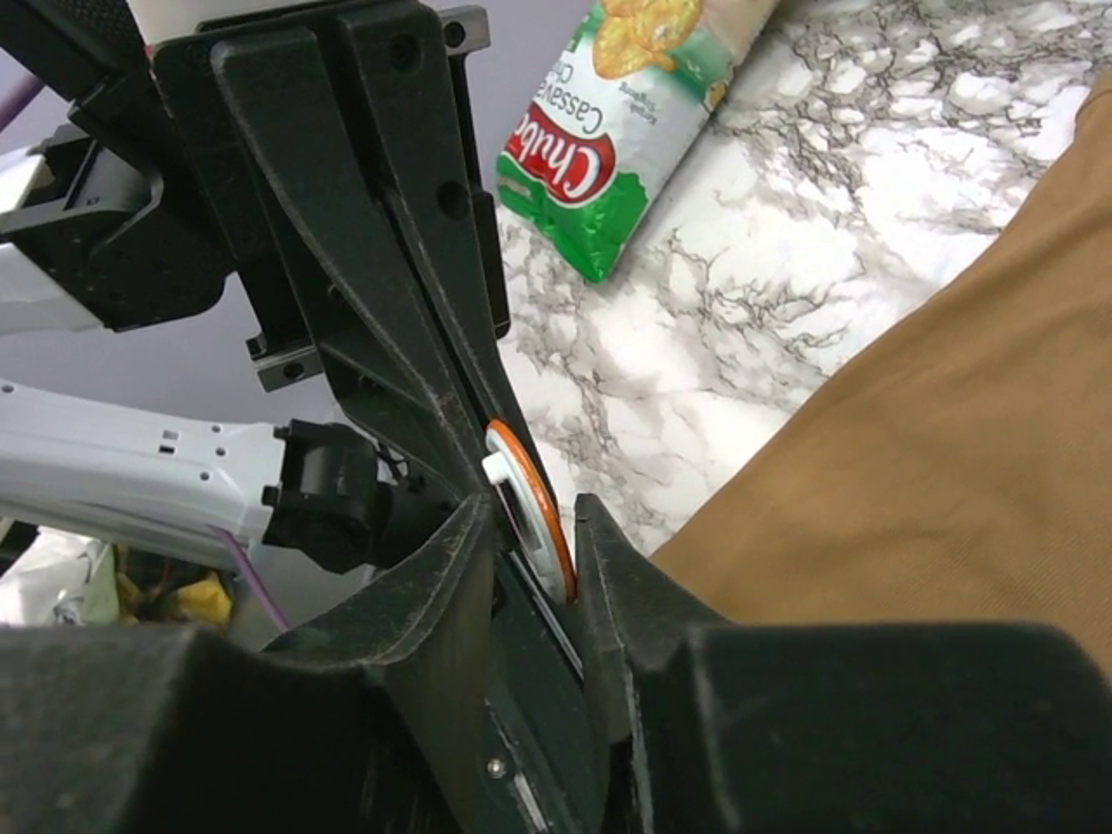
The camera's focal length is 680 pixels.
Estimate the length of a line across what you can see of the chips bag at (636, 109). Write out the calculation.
Real size ≈ 11.7 cm
Edge pixels: (560, 60), (690, 144)
Size in pixels = √((690 − 560)² + (144 − 60)²) = 155 px
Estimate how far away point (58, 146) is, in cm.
26.1
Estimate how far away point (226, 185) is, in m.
0.158
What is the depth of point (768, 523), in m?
0.353
